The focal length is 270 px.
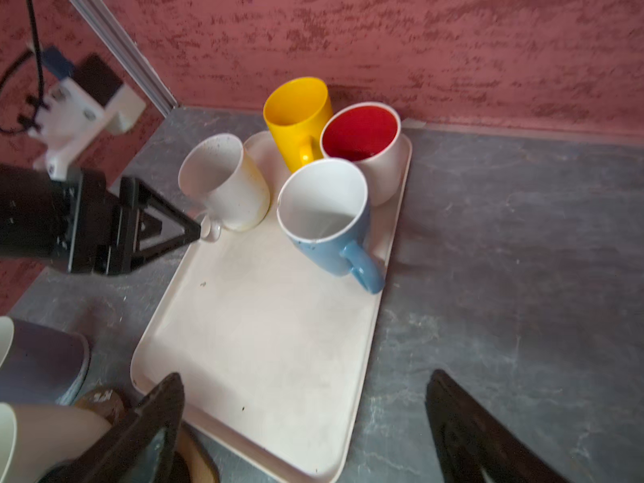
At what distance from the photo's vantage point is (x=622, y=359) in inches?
8.99

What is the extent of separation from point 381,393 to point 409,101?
1.149 feet

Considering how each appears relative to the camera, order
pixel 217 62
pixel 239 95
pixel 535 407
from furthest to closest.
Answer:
pixel 239 95 > pixel 217 62 > pixel 535 407

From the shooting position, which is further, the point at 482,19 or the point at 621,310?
the point at 482,19

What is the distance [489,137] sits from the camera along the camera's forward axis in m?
0.348

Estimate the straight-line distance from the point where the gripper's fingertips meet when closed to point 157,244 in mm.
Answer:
178

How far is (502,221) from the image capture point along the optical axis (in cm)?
29.7

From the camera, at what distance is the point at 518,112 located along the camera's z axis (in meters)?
0.349

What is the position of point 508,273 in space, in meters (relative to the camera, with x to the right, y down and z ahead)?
(0.175, 0.028, 0.274)

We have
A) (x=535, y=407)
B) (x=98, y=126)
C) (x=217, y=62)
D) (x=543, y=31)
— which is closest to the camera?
(x=98, y=126)

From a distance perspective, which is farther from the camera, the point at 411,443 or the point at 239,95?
the point at 239,95

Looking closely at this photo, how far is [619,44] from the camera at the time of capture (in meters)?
0.262

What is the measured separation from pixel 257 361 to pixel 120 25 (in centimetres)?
64.9

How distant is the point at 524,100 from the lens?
0.332m

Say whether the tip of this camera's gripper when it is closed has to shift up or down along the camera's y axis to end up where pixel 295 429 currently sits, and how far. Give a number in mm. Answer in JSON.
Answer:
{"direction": "down", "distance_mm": 114}

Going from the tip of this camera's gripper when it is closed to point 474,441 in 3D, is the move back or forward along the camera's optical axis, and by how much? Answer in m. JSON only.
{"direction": "back", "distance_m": 0.021}

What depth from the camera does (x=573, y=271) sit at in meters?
0.263

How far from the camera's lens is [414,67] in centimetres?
34.7

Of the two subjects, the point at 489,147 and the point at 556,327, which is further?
the point at 489,147

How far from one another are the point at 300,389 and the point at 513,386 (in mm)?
180

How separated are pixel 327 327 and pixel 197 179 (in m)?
0.238

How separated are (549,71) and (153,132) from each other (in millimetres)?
740

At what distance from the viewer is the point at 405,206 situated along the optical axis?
1.094 feet

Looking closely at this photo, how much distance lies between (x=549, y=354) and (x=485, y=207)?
139 millimetres

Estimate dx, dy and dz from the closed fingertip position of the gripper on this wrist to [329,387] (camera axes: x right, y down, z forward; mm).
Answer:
(14, 81, 167)

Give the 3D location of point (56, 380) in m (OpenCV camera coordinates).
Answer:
(-0.325, 0.159, 0.309)

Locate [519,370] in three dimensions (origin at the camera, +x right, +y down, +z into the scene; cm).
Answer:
(16.0, 9.9, 23.9)
